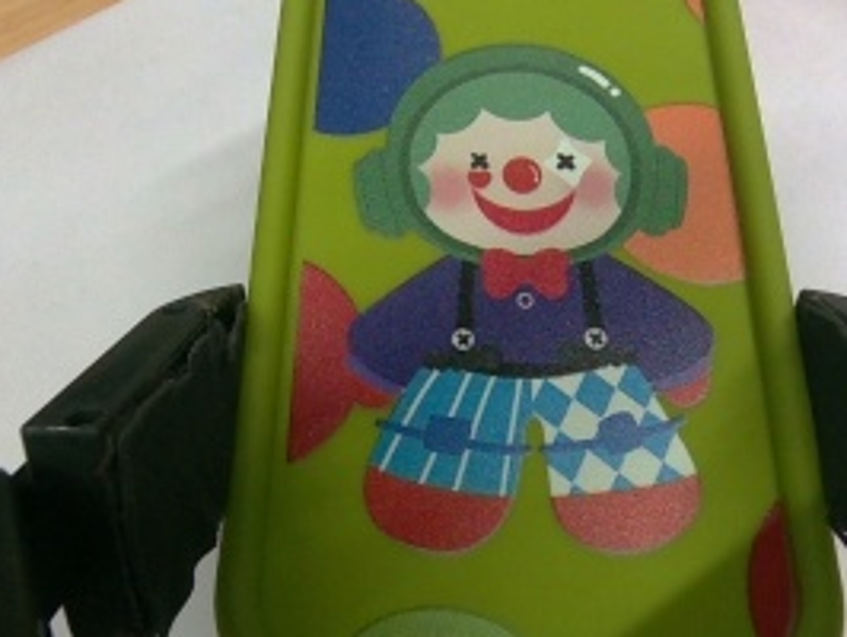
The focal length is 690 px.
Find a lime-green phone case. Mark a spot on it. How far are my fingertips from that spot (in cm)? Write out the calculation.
Where the fingertips would meet: pixel (511, 352), depth ≈ 11.4 cm
Lime-green phone case: pixel (523, 504), depth ≈ 8.0 cm
Forward = object depth − fingertip depth = 8.0 − 11.4 = -3.4 cm
Right of the fingertips ≈ -0.1 cm
Down from the fingertips ≈ 1.5 cm
Distance = √(forward² + right² + down²) = √((-3.4)² + (-0.1)² + 1.5²) = 3.7 cm
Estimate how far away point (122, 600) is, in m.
0.062
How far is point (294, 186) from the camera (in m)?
0.093
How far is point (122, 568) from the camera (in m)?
0.061
